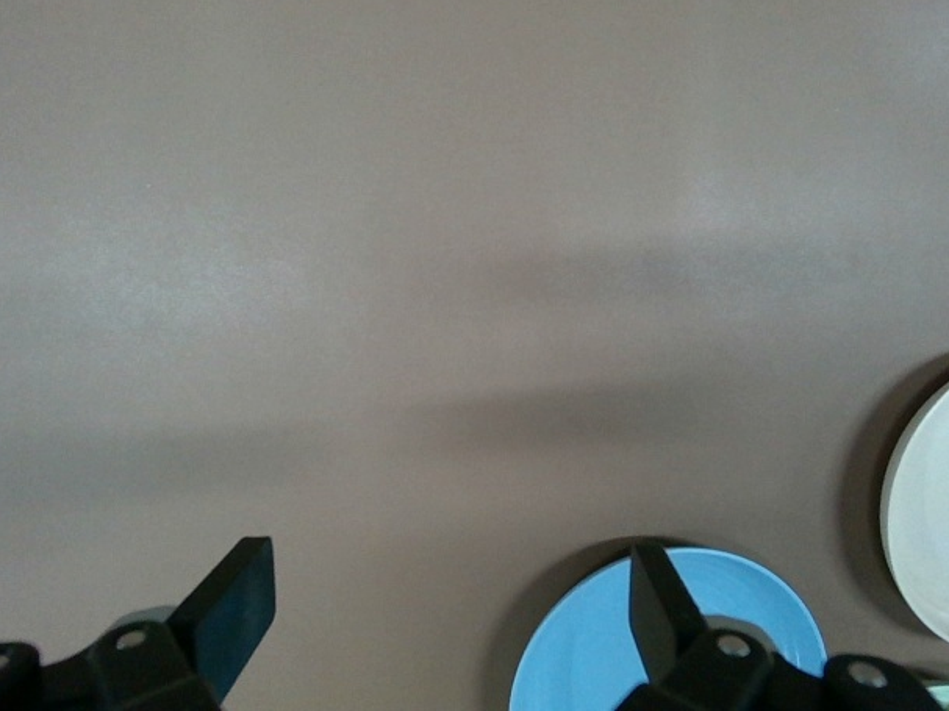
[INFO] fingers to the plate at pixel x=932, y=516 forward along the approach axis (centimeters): 21.3
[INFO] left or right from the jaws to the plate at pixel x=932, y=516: right
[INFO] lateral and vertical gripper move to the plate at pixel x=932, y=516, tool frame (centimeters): right: 29.1; down: 6.7
